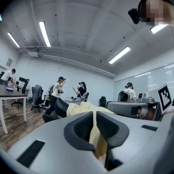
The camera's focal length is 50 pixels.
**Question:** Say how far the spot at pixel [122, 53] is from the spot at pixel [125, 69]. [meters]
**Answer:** About 1.429 m

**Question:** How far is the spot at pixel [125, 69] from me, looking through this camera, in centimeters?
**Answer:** About 250.6 cm

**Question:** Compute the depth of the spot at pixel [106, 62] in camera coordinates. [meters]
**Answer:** About 3.058 m

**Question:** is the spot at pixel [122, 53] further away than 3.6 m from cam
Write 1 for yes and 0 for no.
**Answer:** 0

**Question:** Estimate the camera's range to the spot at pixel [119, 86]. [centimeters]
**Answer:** About 275.2 cm

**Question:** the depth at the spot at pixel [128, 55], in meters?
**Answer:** About 2.098 m

